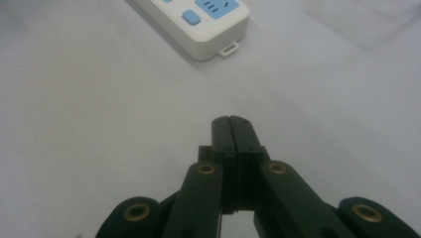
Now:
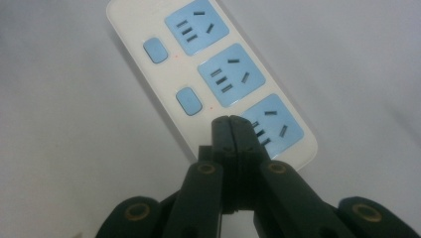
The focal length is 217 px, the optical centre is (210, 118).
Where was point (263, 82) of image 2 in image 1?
out of view
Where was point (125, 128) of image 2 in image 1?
[123, 32]
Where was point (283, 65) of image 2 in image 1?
out of view
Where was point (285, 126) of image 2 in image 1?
[227, 2]
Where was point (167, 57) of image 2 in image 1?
out of view
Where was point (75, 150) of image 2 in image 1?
[87, 46]
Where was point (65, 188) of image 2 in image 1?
[78, 68]
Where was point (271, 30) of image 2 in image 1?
out of view
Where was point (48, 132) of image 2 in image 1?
[67, 38]
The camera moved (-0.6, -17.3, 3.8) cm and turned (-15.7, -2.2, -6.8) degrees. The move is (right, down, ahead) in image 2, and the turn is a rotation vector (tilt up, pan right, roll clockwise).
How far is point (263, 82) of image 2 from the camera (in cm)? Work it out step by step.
In image 1: out of view, so can't triangulate
Estimated depth: about 14.2 cm
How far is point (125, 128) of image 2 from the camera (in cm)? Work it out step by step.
In image 1: (123, 32)
Lens distortion: small
With the camera's turn undone = (123, 32) rotated by (15.7, 2.2, 6.8) degrees = (135, -57)
Parallax in y = -57 - 128 = -185 px
Pixels from centre = -57 - 118 = -175 px
Depth = (focal length * move down - pixels from centre * move ahead) / parallax = (217 * (-17.3) - (-175) * 3.8) / (-185) = (-3754.1 - (-665)) / (-185) = -3089.1 / (-185) = 16.7 cm
